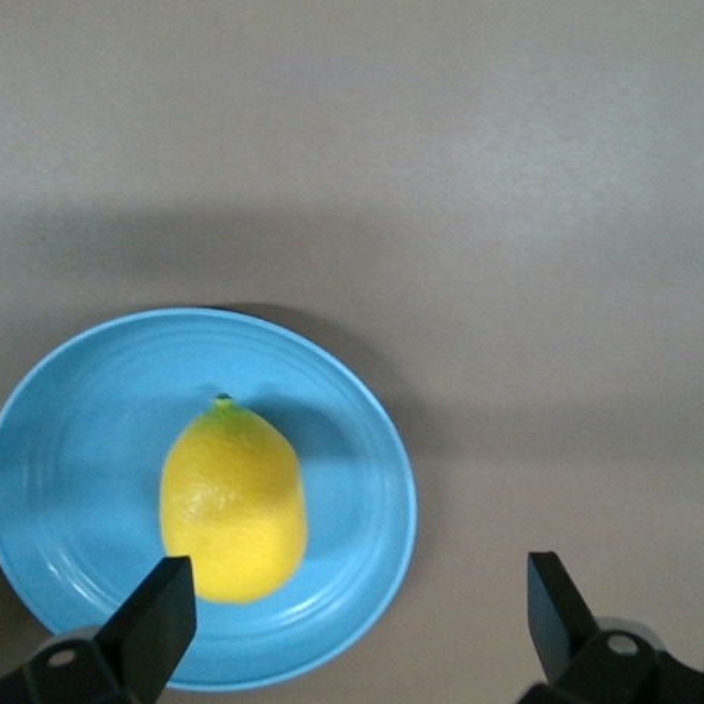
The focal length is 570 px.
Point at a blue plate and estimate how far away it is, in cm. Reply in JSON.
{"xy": [84, 433], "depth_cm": 25.7}
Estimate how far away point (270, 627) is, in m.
0.289
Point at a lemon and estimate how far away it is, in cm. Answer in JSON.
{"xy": [231, 477], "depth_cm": 22.1}
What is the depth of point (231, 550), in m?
0.223
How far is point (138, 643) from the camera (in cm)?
11.7
